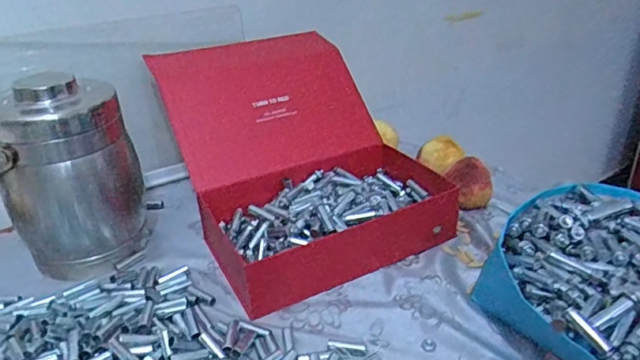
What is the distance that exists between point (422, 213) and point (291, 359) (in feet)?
0.855

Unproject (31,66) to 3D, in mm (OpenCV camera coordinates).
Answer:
(-409, -160, 699)

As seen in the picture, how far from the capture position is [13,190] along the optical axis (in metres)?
0.570

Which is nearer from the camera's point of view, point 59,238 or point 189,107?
point 59,238

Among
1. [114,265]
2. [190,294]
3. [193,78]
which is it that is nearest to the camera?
[190,294]

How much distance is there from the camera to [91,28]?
74.3 cm

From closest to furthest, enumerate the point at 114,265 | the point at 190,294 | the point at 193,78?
1. the point at 190,294
2. the point at 114,265
3. the point at 193,78

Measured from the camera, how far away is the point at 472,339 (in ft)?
1.680

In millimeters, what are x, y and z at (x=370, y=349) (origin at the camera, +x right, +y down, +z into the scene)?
(51, 171, 500)

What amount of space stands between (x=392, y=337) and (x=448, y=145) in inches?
14.17

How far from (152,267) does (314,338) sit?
238 mm

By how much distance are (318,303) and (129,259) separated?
0.263 metres

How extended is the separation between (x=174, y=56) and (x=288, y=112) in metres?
0.181

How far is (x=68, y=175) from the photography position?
1.935 ft

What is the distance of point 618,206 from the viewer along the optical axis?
21.28 inches

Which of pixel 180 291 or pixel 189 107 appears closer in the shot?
pixel 180 291

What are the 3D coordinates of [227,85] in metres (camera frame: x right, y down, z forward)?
(-0.137, -0.139, 0.729)

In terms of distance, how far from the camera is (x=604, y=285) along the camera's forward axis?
0.451 meters

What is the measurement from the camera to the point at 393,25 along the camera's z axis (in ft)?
4.033

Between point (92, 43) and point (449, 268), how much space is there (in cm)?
60.6

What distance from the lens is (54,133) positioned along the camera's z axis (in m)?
0.562

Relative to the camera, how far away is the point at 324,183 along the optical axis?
2.311ft

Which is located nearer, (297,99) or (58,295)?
(58,295)
